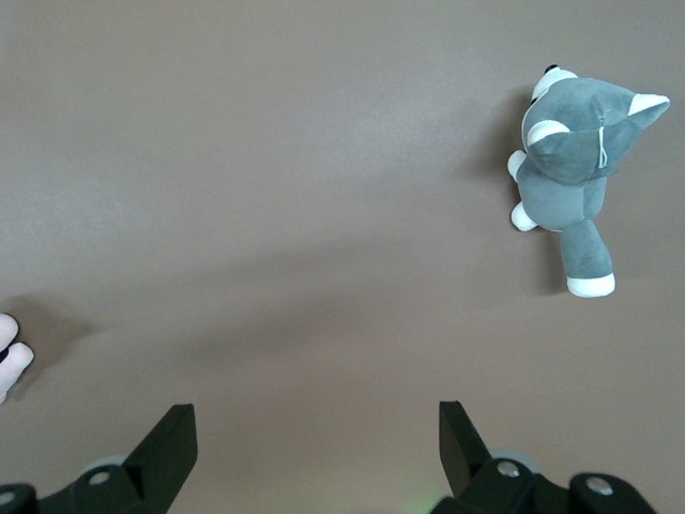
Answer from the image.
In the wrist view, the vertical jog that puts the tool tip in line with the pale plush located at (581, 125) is seventeen centimetres up.
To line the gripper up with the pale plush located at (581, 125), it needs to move twenty-six centimetres to the right.
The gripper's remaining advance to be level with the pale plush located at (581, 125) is twenty-eight centimetres.
